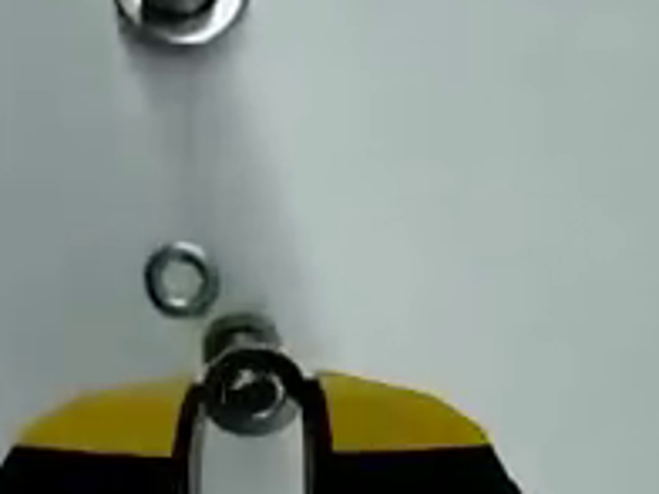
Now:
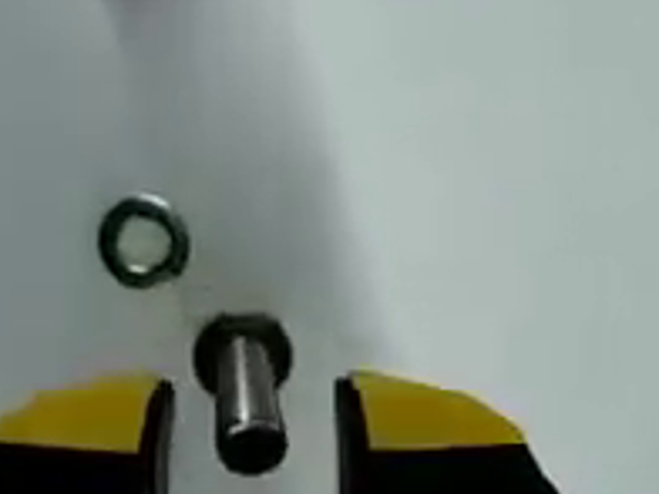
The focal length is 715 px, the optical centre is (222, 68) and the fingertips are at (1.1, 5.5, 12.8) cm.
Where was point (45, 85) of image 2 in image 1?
[96, 157]
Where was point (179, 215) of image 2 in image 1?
[211, 260]
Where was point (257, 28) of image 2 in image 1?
[271, 109]
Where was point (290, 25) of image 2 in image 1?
[295, 107]
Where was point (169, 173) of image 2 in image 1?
[202, 226]
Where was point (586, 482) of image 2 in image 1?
[559, 486]
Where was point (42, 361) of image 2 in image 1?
[84, 374]
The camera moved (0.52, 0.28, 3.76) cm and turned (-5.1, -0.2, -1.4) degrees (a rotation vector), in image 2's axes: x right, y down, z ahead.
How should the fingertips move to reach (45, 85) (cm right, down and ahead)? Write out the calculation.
Match in image 1: (96, 157)
Lens distortion: small
Without the rotation = (96, 157) rotated by (5.1, 0.2, 1.4) degrees = (98, 90)
Parallax in x = 98 - 45 = 53 px
Pixels from centre = 98 - 222 = -124 px
Depth = (focal length * move right - pixels from centre * move ahead) / parallax = (715 * 0.52 - (-124) * 3.76) / 53 = (371.8 - (-466.24)) / 53 = 838.04 / 53 = 15.8 cm
Right of the camera = (x - centre x) * depth / focal length = (45 - 222) * 15.8 / 715 = -3.9 cm
Down from the camera = (y - centre y) * depth / focal length = (85 - 68) * 15.8 / 715 = 0.4 cm
Offset = (right, down, depth) - fingertips = (-3.9, 0.4, 15.8) - (1.1, 5.5, 12.8) = (-5.0, -5.1, 3.0) cm
Between the fingers? no
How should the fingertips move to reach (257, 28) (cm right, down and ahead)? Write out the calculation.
Match in image 1: (271, 109)
Lens distortion: small
Without the rotation = (271, 109) rotated by (5.1, 0.2, 1.4) degrees = (273, 47)
Parallax in y = 47 - 28 = 19 px
Pixels from centre = 47 - 68 = -21 px
Depth = (focal length * move down - pixels from centre * move ahead) / parallax = (715 * 0.28 - (-21) * 3.76) / 19 = (200.2 - (-78.96)) / 19 = 279.16 / 19 = 14.7 cm
Right of the camera = (x - centre x) * depth / focal length = (257 - 222) * 14.7 / 715 = 0.7 cm
Down from the camera = (y - centre y) * depth / focal length = (28 - 68) * 14.7 / 715 = -0.8 cm
Offset = (right, down, depth) - fingertips = (0.7, -0.8, 14.7) - (1.1, 5.5, 12.8) = (-0.4, -6.3, 1.9) cm
Between the fingers? no
